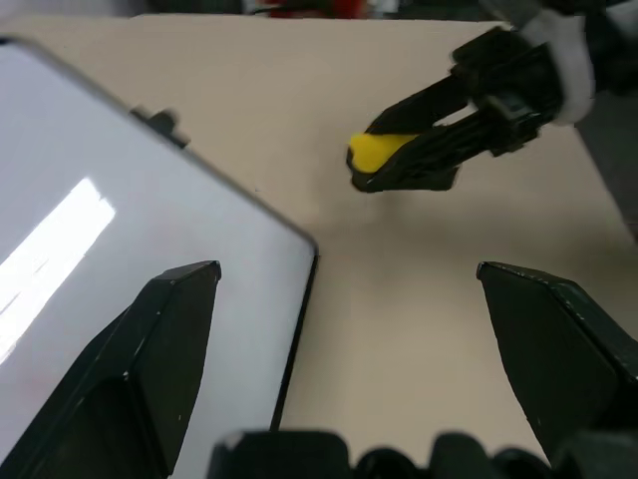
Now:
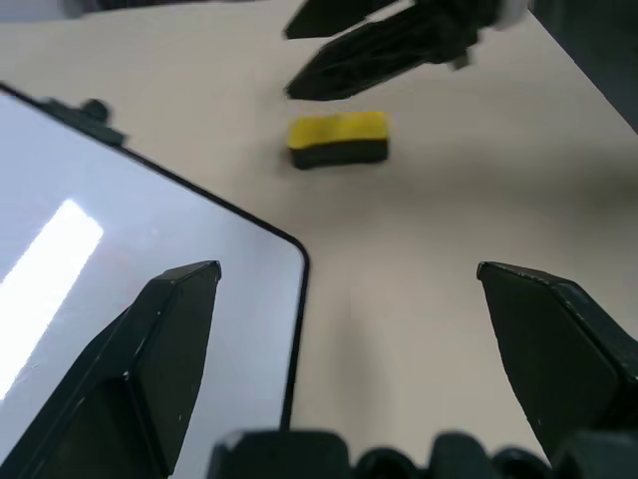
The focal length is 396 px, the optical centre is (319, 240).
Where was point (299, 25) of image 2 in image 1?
moved
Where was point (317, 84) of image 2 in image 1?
moved
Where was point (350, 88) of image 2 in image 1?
moved
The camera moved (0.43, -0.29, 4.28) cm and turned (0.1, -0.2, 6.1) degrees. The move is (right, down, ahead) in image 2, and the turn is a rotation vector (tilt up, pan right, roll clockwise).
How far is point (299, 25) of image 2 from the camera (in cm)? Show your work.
In image 1: it moved, so can't triangulate
Depth by eye ≈ 22.6 cm
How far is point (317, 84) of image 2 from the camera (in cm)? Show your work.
In image 1: it moved, so can't triangulate
Depth by eye ≈ 19.6 cm
